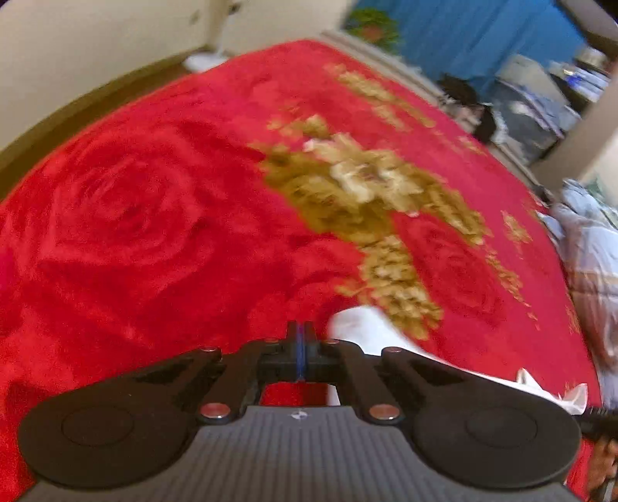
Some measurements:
Q: What's the as-the-crow-flies distance from the point at (x=280, y=67) to the point at (x=129, y=43)? Report lengths in inches. Tell me briefly.
A: The distance of the point at (x=280, y=67) from the point at (x=129, y=43) is about 40.1 inches.
Q: Compute the depth of the point at (x=129, y=43) in camera coordinates. Report lengths in inches. Tell me briefly.
A: The point at (x=129, y=43) lies at roughly 35.7 inches from the camera.
Q: Along the viewing direction, how far away is the point at (x=230, y=143)? Report lengths in inches. Tell me briefly.
A: Looking through the camera, the point at (x=230, y=143) is about 12.7 inches away.
Q: How far away does the point at (x=280, y=67) sit from the point where this was shot? Report lengths in inches. Tell me briefly.
A: Measured from the camera, the point at (x=280, y=67) is 23.5 inches away.
Q: How far is the point at (x=540, y=305) from me, looking through this camera? Report lengths in inches. Tell me briefly.
A: The depth of the point at (x=540, y=305) is 19.7 inches.
Q: At what distance from the camera does the point at (x=277, y=199) appear? Report lengths in inches. Tell me briefly.
A: Relative to the camera, the point at (x=277, y=199) sits at a depth of 11.8 inches.
